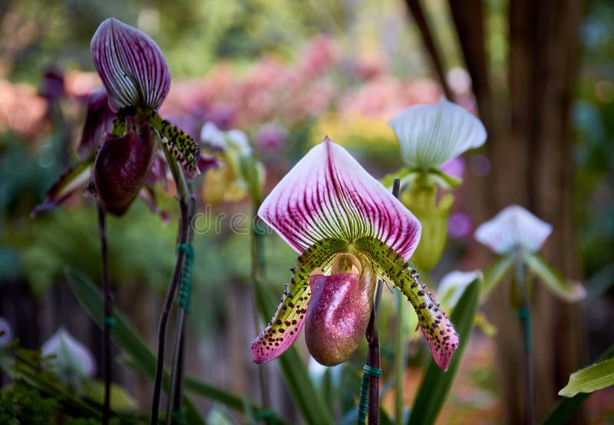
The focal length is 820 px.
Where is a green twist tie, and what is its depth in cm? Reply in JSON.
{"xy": [186, 276], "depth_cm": 40.9}
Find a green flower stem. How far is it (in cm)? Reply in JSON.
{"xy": [176, 276], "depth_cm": 38.4}
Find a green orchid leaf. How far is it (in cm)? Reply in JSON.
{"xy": [141, 348], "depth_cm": 46.9}
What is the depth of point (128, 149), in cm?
36.9
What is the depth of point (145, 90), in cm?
37.5
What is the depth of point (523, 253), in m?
0.537
